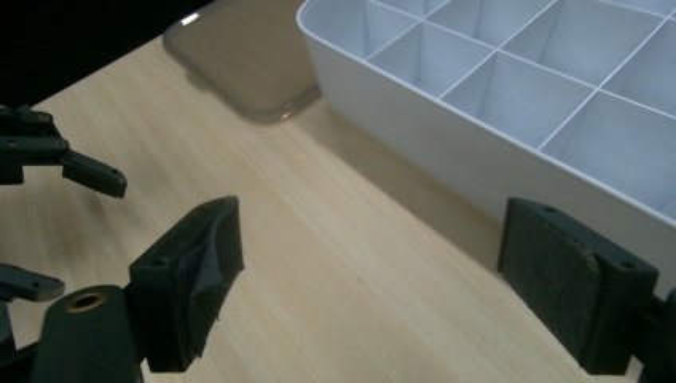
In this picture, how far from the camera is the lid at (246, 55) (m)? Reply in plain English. The camera sees the lid at (246, 55) at a depth of 0.35 m.
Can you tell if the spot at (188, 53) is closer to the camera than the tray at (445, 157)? No.
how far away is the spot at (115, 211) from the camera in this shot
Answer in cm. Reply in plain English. The spot at (115, 211) has a depth from the camera of 27 cm.
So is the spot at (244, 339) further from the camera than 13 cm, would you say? Yes.
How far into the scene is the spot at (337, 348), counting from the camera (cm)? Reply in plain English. The z-distance from the camera to the spot at (337, 348) is 19 cm.
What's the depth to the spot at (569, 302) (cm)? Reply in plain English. From where the picture was taken, the spot at (569, 302) is about 7 cm away.
